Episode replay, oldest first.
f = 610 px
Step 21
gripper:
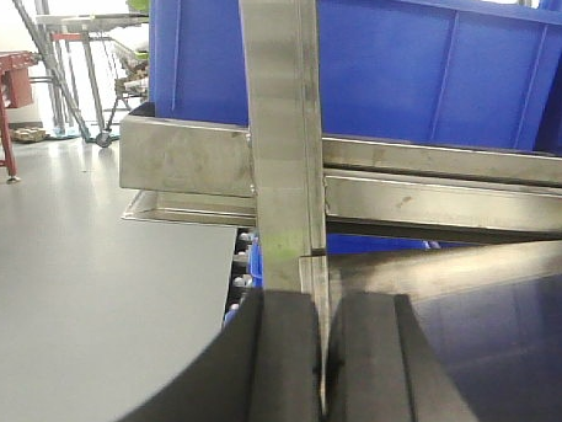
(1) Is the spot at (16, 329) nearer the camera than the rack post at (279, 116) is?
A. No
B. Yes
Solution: A.
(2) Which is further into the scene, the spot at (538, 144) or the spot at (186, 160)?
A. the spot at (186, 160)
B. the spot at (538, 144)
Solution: B.
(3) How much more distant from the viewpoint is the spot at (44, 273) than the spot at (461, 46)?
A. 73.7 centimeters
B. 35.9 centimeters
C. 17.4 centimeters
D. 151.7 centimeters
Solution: D.
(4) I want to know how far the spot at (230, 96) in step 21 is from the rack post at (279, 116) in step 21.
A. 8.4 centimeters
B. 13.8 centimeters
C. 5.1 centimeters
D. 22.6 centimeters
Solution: B.
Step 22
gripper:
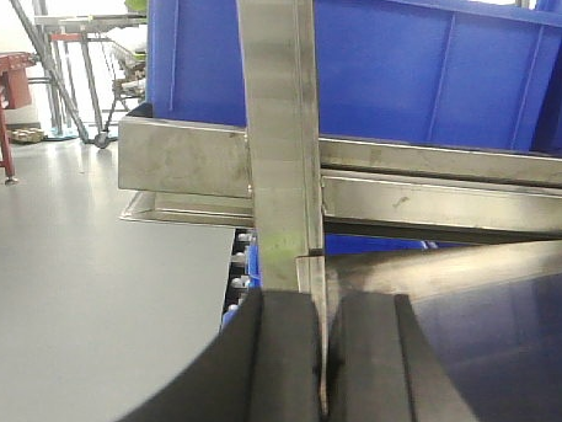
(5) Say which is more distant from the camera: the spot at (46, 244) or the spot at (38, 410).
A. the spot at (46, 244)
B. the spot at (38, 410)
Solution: A.
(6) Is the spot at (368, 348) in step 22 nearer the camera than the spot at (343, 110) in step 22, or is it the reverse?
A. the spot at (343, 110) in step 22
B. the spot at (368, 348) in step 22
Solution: B.
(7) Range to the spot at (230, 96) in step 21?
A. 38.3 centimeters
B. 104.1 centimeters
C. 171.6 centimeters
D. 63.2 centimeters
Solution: D.
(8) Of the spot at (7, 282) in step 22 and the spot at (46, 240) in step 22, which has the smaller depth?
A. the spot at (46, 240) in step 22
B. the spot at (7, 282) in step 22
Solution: B.
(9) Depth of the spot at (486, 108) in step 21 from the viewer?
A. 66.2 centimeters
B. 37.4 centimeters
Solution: A.
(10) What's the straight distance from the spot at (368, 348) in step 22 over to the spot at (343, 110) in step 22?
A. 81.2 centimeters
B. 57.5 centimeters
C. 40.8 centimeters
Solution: B.
